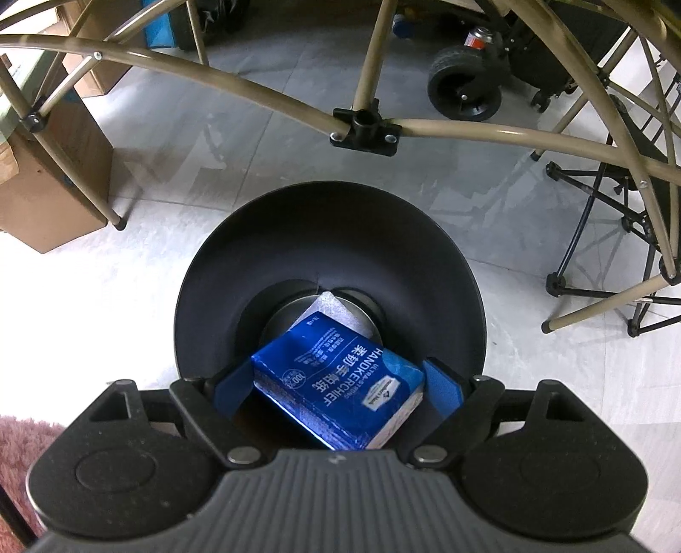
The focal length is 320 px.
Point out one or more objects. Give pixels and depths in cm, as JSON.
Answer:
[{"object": "blue tissue pack", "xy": [340, 382], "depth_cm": 13.3}, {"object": "black bin", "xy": [213, 272], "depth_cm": 22.8}]

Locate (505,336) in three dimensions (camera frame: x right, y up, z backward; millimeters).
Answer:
(290, -91, -493)

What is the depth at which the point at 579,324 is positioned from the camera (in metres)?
0.514

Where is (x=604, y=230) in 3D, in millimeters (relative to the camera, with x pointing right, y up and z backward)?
(682, 139, -595)

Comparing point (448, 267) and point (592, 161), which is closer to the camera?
point (448, 267)

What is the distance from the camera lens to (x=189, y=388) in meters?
0.088

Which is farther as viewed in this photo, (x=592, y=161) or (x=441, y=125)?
(x=592, y=161)

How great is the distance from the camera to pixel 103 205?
0.417m

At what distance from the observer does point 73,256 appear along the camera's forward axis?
464mm

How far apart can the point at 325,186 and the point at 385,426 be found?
0.176 metres

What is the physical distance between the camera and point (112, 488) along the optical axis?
0.128 feet

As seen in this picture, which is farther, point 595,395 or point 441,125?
point 595,395

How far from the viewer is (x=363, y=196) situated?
0.782 ft

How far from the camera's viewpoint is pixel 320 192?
0.236 meters

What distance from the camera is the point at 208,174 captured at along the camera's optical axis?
1.756 feet

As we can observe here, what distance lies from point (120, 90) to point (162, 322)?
0.696 meters

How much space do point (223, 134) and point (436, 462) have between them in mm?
663

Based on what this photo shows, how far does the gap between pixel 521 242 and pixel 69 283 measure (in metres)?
0.891
